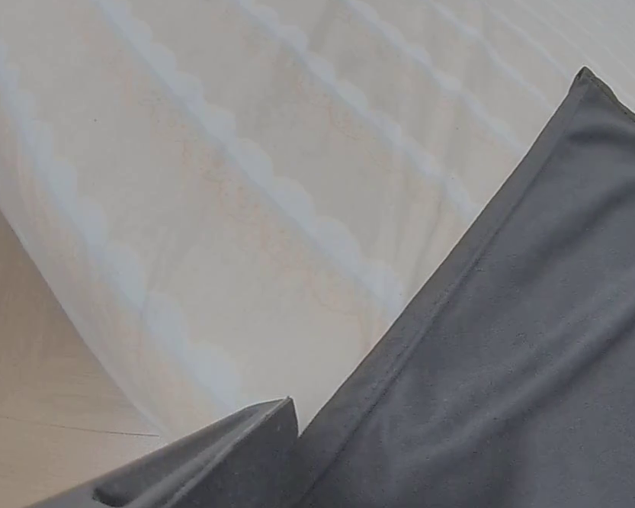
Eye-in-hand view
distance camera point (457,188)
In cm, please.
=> 21.5 cm.
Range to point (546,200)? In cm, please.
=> 22.0 cm.
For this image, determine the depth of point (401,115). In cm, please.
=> 23.3 cm.
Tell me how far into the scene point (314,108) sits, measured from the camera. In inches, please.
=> 8.7 in.
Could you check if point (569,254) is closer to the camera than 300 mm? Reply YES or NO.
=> YES.
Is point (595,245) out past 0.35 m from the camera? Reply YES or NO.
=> NO.
